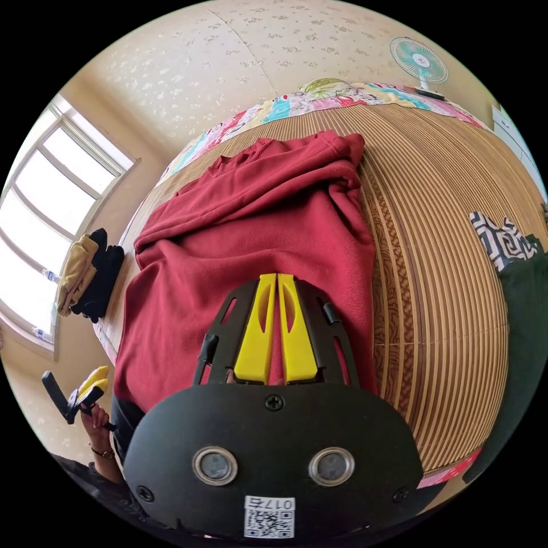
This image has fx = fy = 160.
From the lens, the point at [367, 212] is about 0.17 meters away.
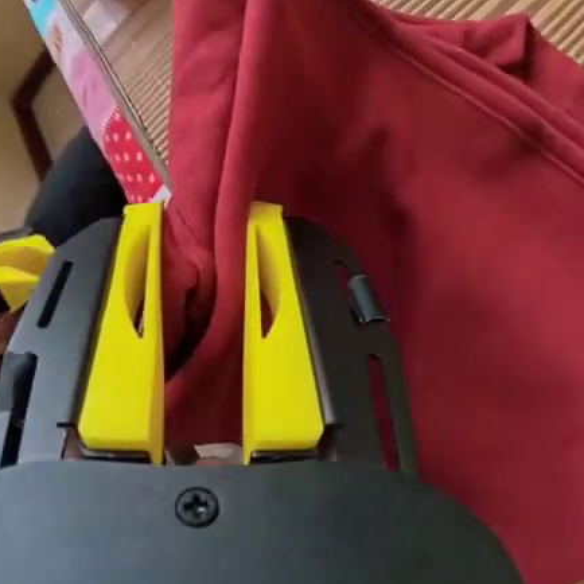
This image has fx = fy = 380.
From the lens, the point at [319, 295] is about 0.09 meters away.
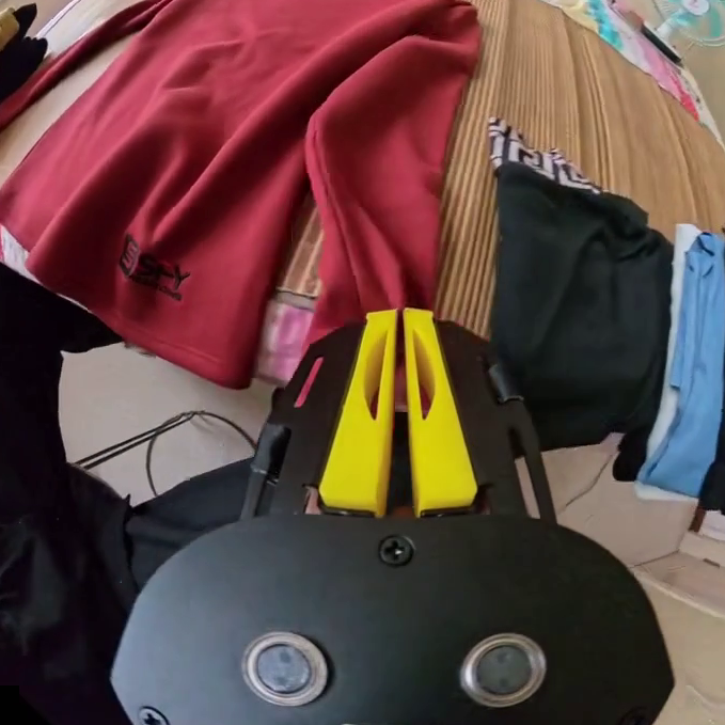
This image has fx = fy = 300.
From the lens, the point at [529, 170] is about 0.22 meters away.
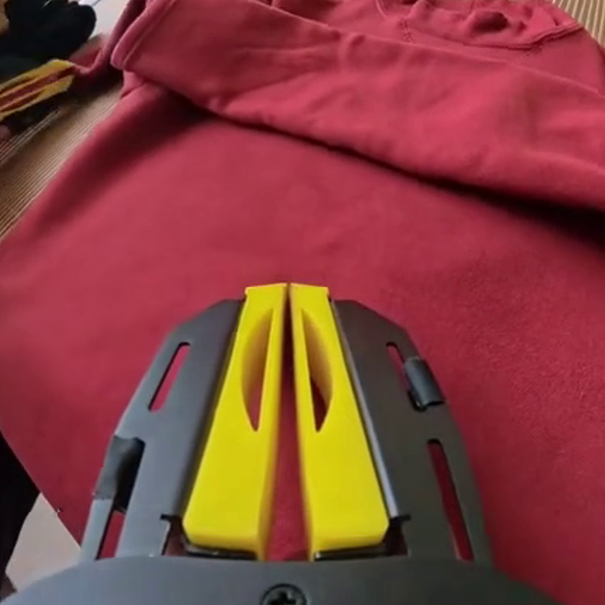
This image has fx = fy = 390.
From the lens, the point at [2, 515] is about 0.28 meters away.
